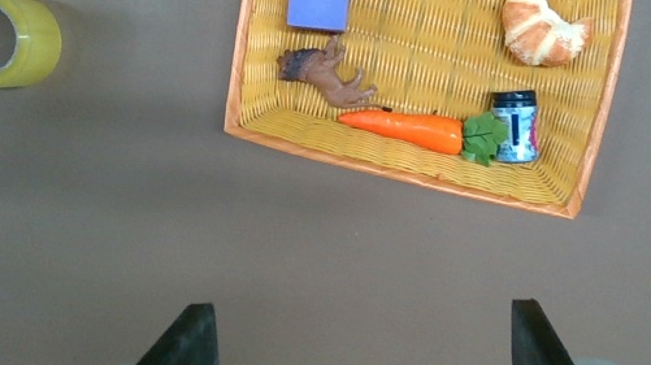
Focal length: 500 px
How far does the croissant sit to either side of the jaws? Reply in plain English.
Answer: Laterally, the croissant lies away from the gripper tips by 16.3 centimeters right.
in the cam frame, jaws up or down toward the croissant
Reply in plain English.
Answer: As shown by the wrist cam, the gripper reaches the croissant in aim by moving up.
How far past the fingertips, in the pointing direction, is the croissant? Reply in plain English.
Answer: Depth-wise, along the approach, the croissant lies in front of the fingers by 38.1 centimeters.
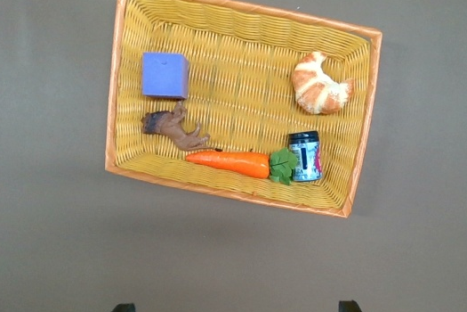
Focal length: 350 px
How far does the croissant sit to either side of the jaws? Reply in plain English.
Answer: Laterally, the croissant lies away from the gripper tips by 10.3 centimeters right.
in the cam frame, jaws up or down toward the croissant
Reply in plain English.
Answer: As shown by the wrist cam, the gripper reaches the croissant in aim by moving up.
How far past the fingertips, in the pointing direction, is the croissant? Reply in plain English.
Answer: Depth-wise, along the approach, the croissant lies in front of the fingers by 38.2 centimeters.
